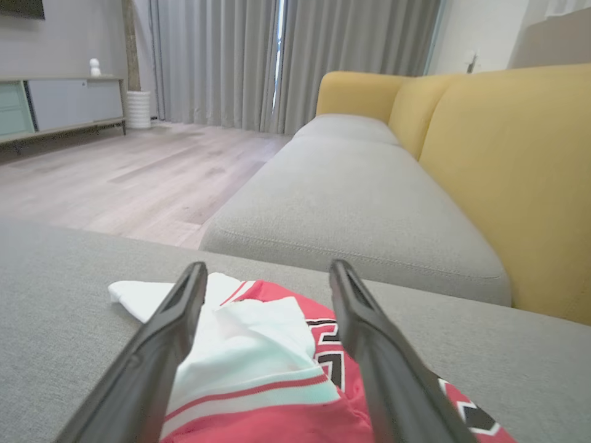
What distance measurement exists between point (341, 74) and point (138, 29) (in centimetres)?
226.3

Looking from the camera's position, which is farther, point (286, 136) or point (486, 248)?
point (286, 136)

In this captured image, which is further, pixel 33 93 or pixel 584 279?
pixel 33 93

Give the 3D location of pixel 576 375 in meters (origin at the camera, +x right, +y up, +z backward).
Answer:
(0.257, -0.140, -0.280)

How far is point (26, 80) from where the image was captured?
1.743 meters

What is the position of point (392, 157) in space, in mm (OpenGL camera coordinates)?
(349, 229, -1164)

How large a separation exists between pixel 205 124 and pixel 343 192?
3.387 metres

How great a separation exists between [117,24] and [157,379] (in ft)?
12.484

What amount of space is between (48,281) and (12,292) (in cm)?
3.2

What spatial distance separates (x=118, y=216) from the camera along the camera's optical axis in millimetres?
1265

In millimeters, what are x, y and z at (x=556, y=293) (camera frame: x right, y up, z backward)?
(403, -112, -490)

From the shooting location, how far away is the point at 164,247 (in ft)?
1.303

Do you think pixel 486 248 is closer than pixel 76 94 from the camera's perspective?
Yes

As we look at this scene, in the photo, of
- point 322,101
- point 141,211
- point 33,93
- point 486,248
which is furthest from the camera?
point 322,101

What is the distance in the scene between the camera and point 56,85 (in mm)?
1947

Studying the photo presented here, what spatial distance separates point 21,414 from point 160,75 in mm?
4088

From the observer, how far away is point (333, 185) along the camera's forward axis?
74.6 cm

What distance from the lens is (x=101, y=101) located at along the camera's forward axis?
2.390 meters

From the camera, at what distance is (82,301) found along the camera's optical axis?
0.267m

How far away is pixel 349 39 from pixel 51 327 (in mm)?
3559

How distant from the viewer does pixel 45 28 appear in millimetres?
2161

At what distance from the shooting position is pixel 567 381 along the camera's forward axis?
270 millimetres

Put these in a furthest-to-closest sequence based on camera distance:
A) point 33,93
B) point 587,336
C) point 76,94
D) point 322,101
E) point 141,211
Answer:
point 322,101, point 76,94, point 33,93, point 141,211, point 587,336
